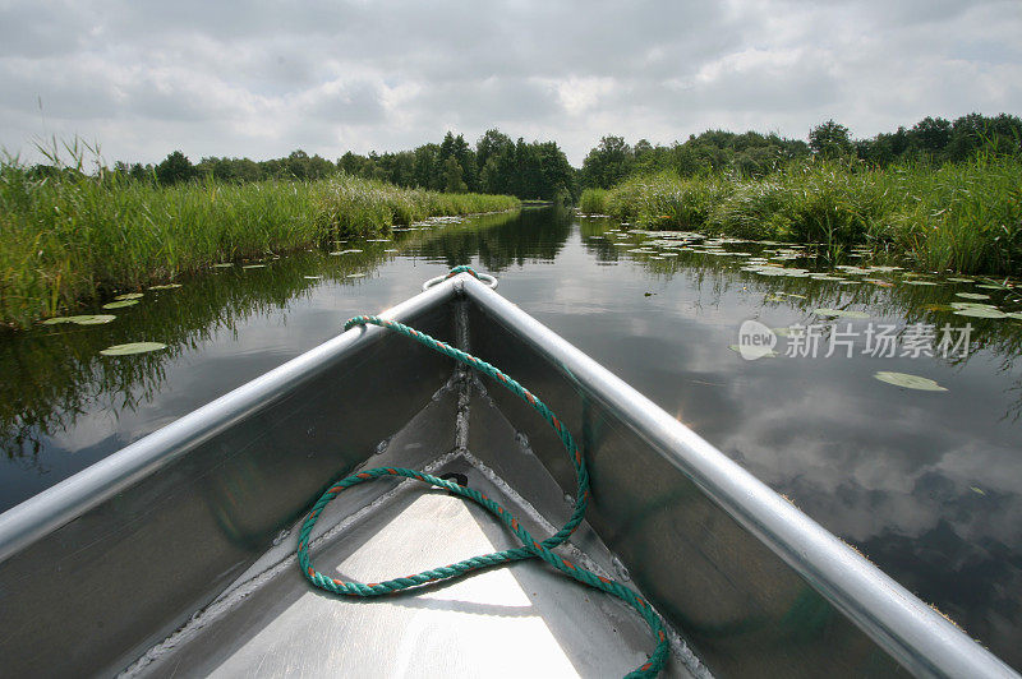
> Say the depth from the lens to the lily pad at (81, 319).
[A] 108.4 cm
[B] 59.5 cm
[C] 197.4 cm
C
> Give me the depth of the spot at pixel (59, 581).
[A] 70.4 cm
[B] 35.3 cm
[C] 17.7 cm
A
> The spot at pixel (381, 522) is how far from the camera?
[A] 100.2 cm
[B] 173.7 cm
A
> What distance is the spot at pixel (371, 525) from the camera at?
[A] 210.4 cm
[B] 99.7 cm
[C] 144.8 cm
B
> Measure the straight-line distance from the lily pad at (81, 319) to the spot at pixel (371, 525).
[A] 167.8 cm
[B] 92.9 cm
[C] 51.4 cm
A
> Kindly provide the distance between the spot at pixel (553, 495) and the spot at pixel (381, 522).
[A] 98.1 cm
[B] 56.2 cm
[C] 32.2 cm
C
